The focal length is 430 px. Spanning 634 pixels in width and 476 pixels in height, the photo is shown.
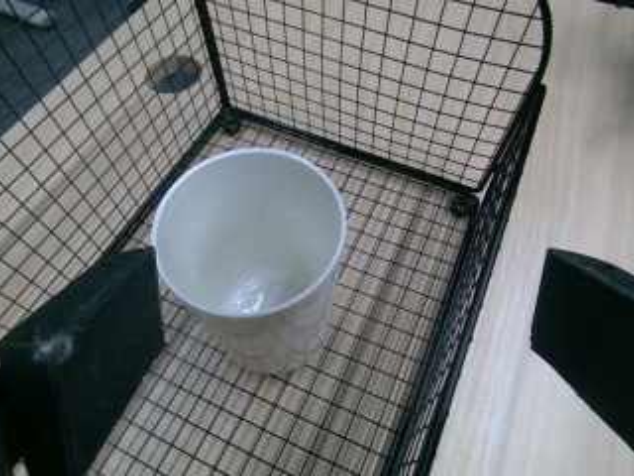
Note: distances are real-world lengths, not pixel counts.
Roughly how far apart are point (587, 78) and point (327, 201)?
31.4cm

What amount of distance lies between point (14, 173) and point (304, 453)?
0.914 feet

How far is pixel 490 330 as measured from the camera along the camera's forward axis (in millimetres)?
252

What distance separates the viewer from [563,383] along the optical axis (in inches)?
9.31

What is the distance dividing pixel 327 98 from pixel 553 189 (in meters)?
0.18

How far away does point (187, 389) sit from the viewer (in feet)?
0.76

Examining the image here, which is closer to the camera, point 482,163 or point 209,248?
point 209,248

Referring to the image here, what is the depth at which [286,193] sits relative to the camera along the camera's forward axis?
0.19 m

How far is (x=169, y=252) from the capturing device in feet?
0.55

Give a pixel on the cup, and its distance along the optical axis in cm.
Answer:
(250, 258), 24.8 cm

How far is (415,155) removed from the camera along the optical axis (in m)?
0.32

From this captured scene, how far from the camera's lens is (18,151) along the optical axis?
0.32 metres

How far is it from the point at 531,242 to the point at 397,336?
0.369 feet

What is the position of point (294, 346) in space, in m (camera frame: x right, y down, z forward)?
(-0.010, 0.047, 0.186)

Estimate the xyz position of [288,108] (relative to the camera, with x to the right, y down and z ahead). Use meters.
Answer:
(-0.023, -0.104, 0.344)

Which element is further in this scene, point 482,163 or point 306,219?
point 482,163

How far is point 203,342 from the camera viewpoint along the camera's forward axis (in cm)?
24.6

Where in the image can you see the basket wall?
(484, 246)

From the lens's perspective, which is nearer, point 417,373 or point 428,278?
point 417,373
